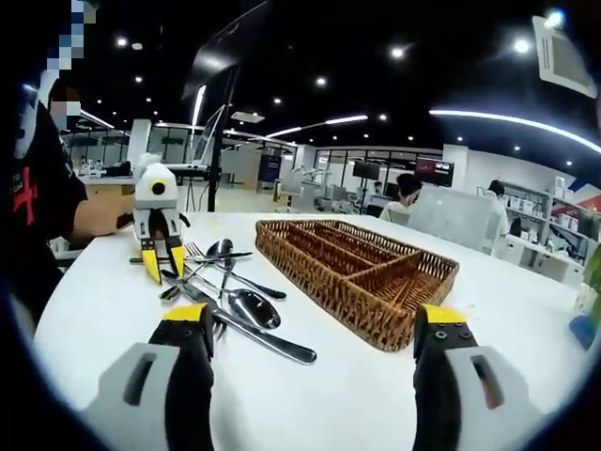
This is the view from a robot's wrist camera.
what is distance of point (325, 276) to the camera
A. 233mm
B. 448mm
A
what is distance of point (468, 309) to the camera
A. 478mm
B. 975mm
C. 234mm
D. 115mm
C
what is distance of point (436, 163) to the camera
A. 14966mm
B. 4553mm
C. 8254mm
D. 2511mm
D
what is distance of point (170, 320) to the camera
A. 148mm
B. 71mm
B
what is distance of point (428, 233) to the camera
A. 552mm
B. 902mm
B
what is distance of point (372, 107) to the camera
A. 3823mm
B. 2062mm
A
